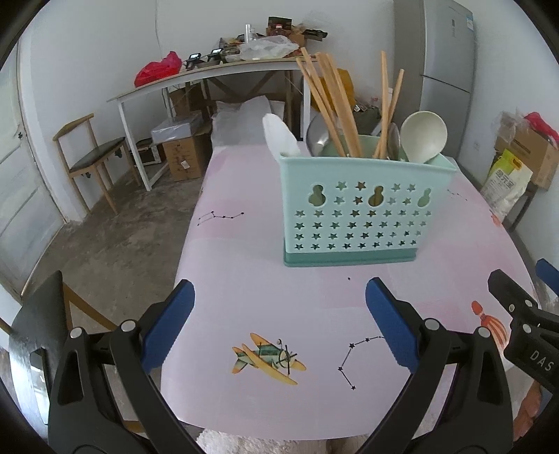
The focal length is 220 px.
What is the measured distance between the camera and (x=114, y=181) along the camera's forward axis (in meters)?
1.441

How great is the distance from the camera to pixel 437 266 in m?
0.245

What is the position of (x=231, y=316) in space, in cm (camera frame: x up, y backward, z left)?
(-10.3, -21.6, 5.4)

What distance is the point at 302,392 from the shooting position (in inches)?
5.99

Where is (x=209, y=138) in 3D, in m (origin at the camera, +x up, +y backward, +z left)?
(0.609, -1.429, 0.523)

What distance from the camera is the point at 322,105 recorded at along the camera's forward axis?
188 millimetres

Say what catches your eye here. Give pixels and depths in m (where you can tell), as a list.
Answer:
- white table [210, 73]: 0.790 m
- pale round spoon [423, 136]: 0.187 m
- mint-green utensil caddy [360, 213]: 0.209 m
- pink tablecloth [252, 279]: 0.252 m
- white spoon [280, 136]: 0.180 m
- wooden chair [94, 154]

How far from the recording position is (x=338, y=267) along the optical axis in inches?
10.25

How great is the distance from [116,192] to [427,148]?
6.265ft

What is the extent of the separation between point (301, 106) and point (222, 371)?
1.820m

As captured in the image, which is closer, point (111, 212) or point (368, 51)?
point (111, 212)

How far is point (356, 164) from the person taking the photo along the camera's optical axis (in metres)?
0.173

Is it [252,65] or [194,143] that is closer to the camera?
[252,65]

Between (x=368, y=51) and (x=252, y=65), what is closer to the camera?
(x=252, y=65)

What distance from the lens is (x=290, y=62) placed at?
0.747 meters

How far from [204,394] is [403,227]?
0.914 feet

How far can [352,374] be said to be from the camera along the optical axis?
16.1 cm

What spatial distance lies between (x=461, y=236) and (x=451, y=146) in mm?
1943
